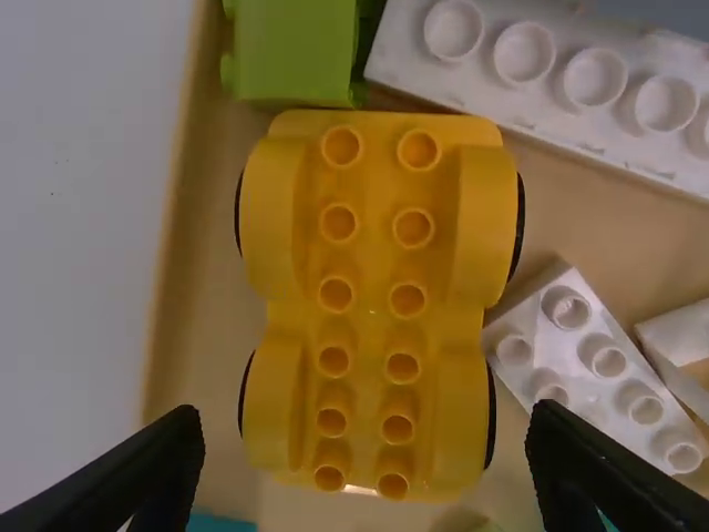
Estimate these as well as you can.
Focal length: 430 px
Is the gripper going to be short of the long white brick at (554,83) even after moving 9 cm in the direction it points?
no
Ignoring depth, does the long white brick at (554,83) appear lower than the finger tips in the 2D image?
no
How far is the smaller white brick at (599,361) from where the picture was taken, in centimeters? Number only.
11.1
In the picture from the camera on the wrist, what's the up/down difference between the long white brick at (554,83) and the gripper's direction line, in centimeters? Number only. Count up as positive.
6.8
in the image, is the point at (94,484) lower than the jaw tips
yes
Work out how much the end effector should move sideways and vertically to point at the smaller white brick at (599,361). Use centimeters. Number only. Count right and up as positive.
6.0, 0.3
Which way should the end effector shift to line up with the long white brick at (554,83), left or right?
right
